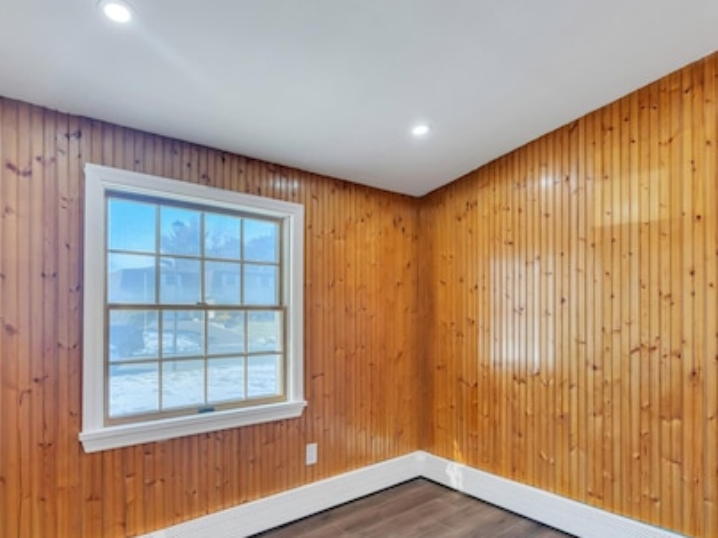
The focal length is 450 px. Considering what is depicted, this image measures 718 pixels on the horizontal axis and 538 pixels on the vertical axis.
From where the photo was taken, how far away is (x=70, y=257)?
84.6 inches

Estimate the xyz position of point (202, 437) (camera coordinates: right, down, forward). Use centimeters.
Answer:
(-90, 98, 247)

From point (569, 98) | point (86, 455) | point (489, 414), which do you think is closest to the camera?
point (86, 455)

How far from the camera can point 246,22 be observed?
1.78 meters

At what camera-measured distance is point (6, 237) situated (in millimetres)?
2006

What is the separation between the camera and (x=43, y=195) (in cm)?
212

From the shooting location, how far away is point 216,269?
2694 millimetres

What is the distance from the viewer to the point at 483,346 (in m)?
3.30

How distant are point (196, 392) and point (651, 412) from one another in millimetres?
2575

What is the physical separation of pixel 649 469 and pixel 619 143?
1872mm

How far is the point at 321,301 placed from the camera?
10.2 ft

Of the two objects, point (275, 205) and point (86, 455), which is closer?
point (86, 455)

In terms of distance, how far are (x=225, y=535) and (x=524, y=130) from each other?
306 centimetres

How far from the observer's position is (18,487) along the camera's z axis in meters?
1.93

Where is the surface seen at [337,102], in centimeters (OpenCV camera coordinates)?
(-11, -83, 236)

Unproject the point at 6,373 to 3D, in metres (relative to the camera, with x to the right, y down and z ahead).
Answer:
(-1.58, 0.48, 1.95)

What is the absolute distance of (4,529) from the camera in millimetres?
1873

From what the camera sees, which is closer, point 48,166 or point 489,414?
point 48,166

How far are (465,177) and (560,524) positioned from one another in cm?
250

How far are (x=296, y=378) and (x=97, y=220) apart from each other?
147cm

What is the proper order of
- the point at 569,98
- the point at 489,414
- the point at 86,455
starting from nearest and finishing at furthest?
the point at 86,455
the point at 569,98
the point at 489,414

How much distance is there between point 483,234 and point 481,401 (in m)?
1.25

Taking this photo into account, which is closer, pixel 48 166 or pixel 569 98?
pixel 48 166
